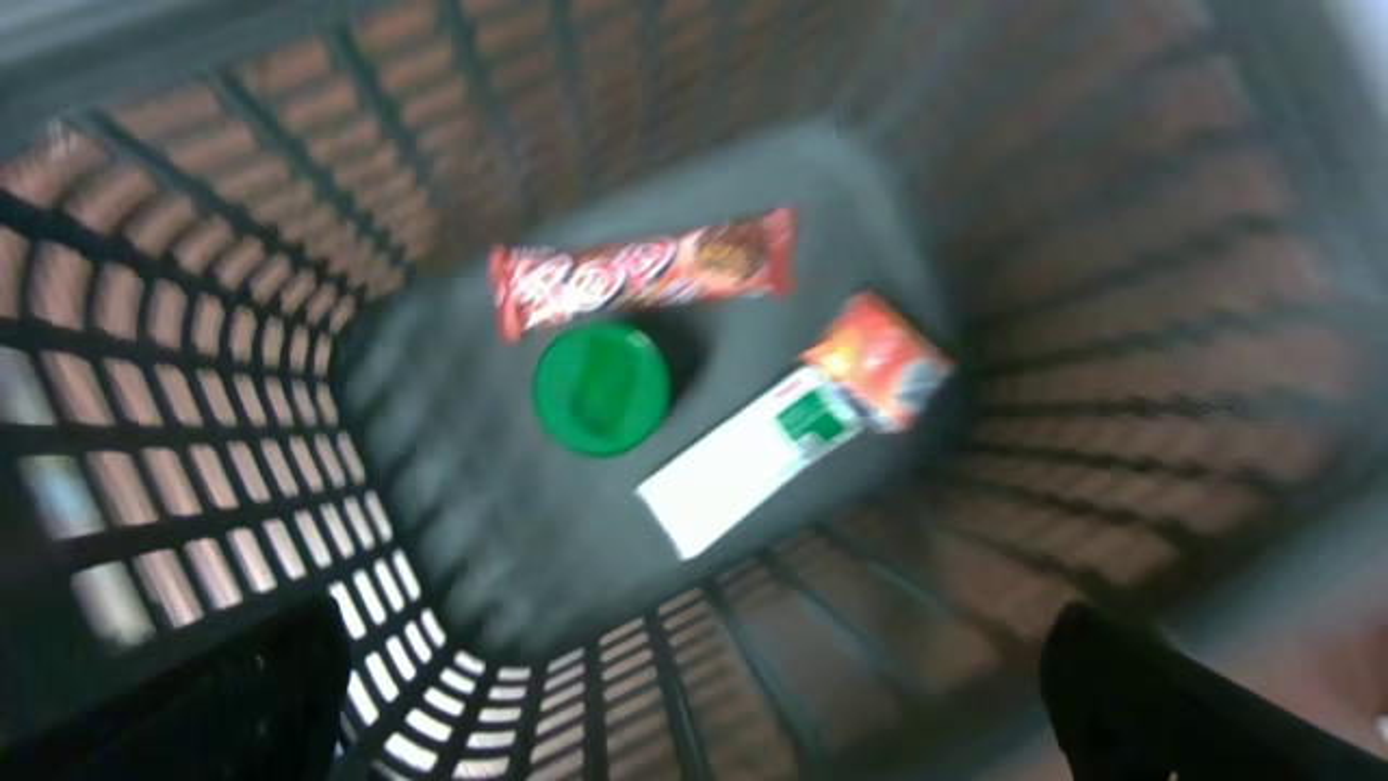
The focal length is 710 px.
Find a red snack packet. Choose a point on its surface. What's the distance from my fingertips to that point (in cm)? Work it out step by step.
Where the fingertips would meet: pixel (692, 640), depth ≈ 9.5 cm
Red snack packet: pixel (721, 261), depth ≈ 43.3 cm
Forward = object depth − fingertip depth = 43.3 − 9.5 = 33.8 cm
Right of the fingertips ≈ 1.4 cm
Down from the fingertips ≈ -11.3 cm
Total distance = √(forward² + right² + down²) = √(33.8² + 1.4² + (-11.3)²) = 35.7 cm
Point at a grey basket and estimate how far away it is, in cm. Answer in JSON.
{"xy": [283, 155], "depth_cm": 25.4}
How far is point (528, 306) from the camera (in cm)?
41.4
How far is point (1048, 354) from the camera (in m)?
0.369
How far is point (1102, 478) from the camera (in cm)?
29.9
